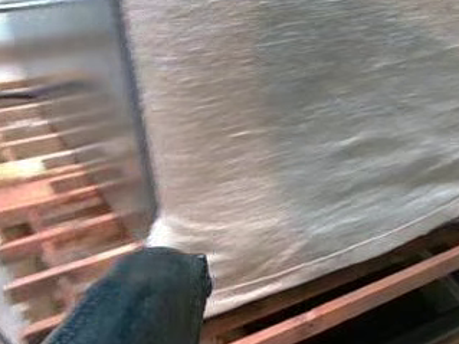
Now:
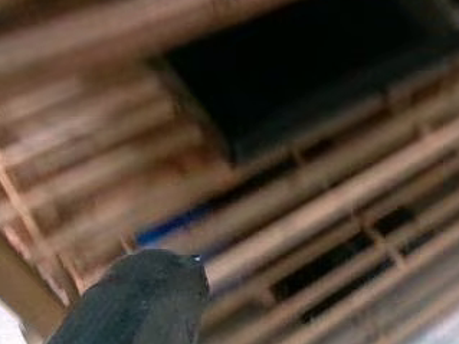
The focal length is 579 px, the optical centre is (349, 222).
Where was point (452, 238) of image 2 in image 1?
out of view
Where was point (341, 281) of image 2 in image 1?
out of view
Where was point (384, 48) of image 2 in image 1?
[407, 321]
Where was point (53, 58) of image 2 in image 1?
out of view
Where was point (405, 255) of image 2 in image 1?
out of view
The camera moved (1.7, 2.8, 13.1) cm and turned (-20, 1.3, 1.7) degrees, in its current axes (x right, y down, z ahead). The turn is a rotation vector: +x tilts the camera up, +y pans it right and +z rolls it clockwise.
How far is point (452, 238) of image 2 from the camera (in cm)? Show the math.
Same point in image 1: out of view, so can't triangulate
Estimated depth ≈ 66.2 cm
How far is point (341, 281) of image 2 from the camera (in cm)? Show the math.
Same point in image 1: out of view, so can't triangulate
Estimated depth ≈ 60.3 cm
